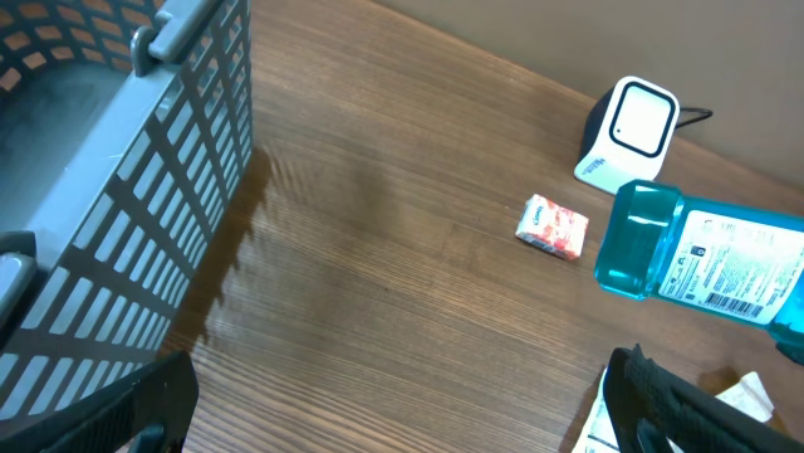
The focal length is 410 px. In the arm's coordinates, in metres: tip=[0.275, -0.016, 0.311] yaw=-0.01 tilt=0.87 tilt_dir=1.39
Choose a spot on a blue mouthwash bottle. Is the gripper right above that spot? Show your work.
Blue mouthwash bottle: at (705, 253)
Going straight down, the gripper lands at: (334, 390)
Error right in the image ≈ 0.191 m
Error up in the image ≈ 0.070 m
Image right, in the arm's axes = (cos(yaw), sin(yaw)) = (cos(-0.01), sin(-0.01)) = (1.000, -0.010)
Image up, in the arm's axes = (-sin(yaw), cos(yaw)) = (0.010, 1.000)
Move = error right × image right + error up × image up = 0.191 × (1.000, -0.010) + 0.070 × (0.010, 1.000) = (0.192, 0.068) m
Target = tip + move = (0.275, -0.016) + (0.192, 0.068) = (0.467, 0.052) m
Length of the move = √(0.192² + 0.068²) = 0.204 m
Lined up (within 0.02 m)? 0.204 ≥ 0.02, so no
